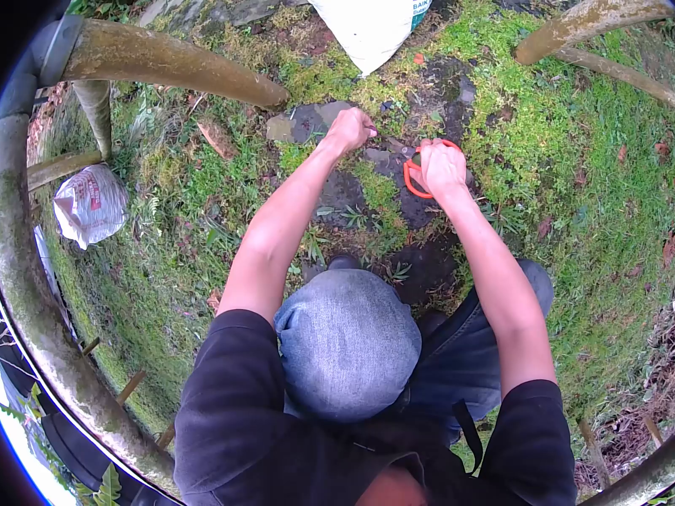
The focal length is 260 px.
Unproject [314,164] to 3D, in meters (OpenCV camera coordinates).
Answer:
(-0.039, -0.138, 0.390)

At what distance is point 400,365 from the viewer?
0.182 metres

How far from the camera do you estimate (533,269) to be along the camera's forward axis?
32.0 centimetres

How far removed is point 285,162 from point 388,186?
246 mm

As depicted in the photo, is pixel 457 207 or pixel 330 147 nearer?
pixel 457 207

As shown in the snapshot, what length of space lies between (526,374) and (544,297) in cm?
15.2

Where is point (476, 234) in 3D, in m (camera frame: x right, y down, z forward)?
(0.201, -0.029, 0.338)

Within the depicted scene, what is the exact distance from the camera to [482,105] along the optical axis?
0.430 metres

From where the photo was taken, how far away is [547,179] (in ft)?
1.498

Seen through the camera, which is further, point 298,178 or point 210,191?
point 210,191

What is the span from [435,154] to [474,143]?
0.532ft

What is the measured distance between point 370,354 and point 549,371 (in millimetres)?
236

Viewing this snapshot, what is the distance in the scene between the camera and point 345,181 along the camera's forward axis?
0.559m

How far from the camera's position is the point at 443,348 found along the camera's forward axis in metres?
0.396

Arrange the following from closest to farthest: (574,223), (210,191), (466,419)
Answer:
(466,419) < (574,223) < (210,191)

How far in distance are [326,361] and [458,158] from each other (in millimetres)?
380

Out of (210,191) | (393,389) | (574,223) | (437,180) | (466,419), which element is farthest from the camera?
(210,191)

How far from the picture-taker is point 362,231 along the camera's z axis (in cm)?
59.2

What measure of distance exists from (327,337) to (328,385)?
0.040 metres

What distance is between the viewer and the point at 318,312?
0.194 metres

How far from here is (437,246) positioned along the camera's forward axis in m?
0.568

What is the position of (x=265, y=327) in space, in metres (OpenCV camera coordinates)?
(-0.075, 0.075, 0.253)
